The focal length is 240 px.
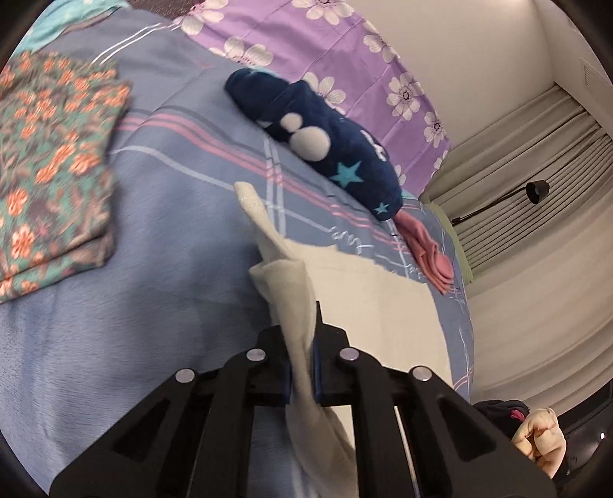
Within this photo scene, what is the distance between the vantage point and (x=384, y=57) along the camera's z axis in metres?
0.724

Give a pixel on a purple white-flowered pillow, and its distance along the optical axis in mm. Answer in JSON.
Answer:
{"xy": [345, 50], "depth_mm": 658}

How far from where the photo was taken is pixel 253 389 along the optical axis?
6.4 centimetres

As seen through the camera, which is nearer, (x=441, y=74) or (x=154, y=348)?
(x=154, y=348)

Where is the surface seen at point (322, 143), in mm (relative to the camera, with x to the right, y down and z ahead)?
(28, -157, 325)

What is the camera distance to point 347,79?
743 millimetres

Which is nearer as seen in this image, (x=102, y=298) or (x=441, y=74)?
(x=102, y=298)

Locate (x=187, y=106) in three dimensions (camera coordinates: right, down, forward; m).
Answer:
(-0.122, -0.151, 0.193)

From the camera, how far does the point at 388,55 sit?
2.370 ft

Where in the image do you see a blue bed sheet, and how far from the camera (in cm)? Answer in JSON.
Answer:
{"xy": [115, 345], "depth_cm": 8.1}

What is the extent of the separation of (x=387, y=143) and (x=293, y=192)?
961 mm

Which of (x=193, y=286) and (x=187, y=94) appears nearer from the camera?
(x=193, y=286)

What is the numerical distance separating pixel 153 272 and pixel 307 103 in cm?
30.5

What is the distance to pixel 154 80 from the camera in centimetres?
20.5

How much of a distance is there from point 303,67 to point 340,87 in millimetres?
173

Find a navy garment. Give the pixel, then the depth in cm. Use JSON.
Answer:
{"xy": [326, 142], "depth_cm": 32.5}

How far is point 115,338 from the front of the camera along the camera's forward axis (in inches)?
3.25

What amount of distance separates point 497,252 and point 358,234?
4.260ft

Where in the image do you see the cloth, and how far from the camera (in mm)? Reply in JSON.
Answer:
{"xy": [368, 307], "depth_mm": 250}

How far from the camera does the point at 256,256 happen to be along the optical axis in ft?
0.588

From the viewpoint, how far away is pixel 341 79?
73.6cm
